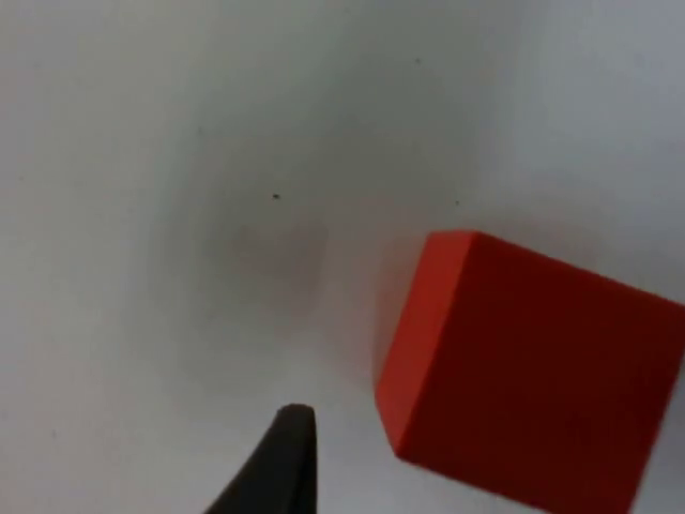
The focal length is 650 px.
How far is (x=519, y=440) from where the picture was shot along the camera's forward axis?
0.13 m

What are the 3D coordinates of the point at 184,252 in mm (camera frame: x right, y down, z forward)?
(-42, -6, 175)

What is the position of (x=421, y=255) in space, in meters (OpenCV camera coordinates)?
(0.022, -0.006, 0.178)

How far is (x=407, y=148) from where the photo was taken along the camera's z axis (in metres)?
0.18

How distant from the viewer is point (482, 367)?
0.13 m

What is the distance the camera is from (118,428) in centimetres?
17.3

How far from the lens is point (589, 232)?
180 millimetres

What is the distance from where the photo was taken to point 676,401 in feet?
0.59

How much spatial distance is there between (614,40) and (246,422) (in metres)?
0.14

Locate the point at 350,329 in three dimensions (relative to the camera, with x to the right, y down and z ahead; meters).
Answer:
(0.003, 0.015, 0.177)

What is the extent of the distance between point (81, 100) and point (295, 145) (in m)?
0.06

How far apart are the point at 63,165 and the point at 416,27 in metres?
0.10

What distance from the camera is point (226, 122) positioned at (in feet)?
0.58

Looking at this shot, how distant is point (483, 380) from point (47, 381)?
114 mm

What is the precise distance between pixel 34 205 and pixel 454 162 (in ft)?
0.37

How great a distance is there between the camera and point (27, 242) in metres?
0.17

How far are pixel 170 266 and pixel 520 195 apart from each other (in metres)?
0.10

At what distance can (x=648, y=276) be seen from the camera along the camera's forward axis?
18.1 cm
